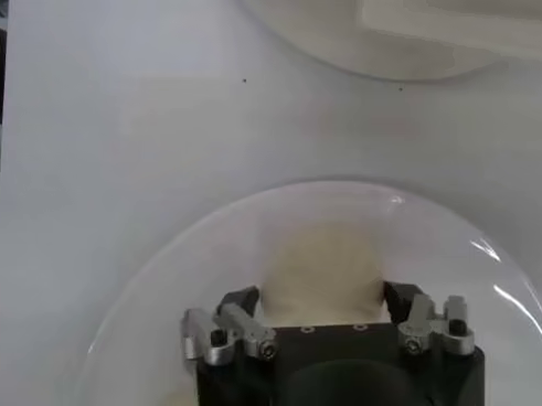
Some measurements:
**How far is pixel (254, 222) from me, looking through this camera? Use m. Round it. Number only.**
0.23

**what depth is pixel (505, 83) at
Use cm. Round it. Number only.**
26

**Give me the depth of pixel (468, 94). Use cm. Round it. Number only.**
26

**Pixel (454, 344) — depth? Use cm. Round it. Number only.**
14

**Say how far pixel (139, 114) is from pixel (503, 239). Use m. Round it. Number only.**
0.27

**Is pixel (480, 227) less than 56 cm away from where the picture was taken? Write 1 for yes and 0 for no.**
1

